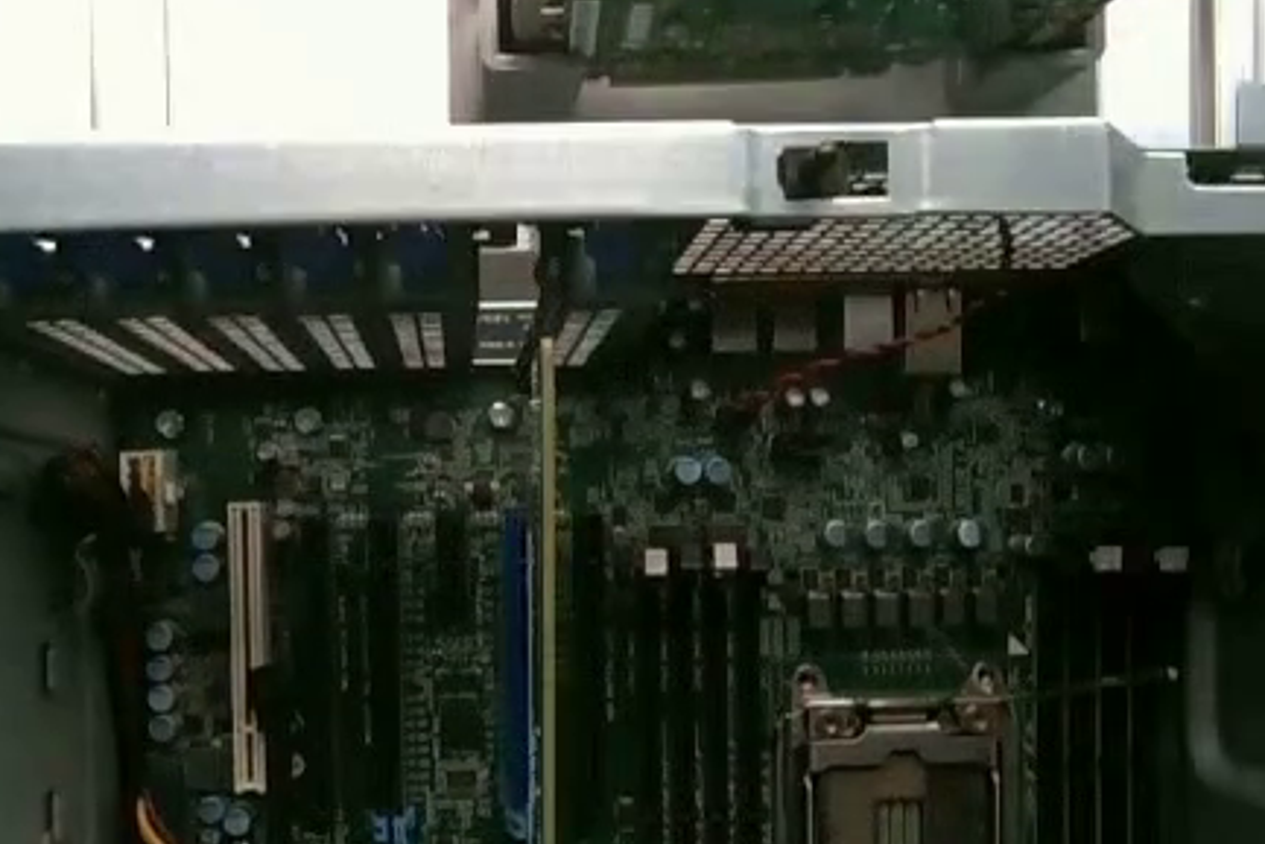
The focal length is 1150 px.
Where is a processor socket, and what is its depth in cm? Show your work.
Position in the image: (892, 807)
Edge pixels: (783, 828), (1010, 824)
Span in the image = sqrt((1010 - 783)**2 + (828 - 824)**2) = 227 px
Actual span ~ 7.2 cm
Distance from the camera = focal length * actual span / span in the image = 1150 * 7.2 / 227 = 36.5 cm
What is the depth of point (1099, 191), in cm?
20.4
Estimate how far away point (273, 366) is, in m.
0.332
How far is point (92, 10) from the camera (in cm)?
36.3
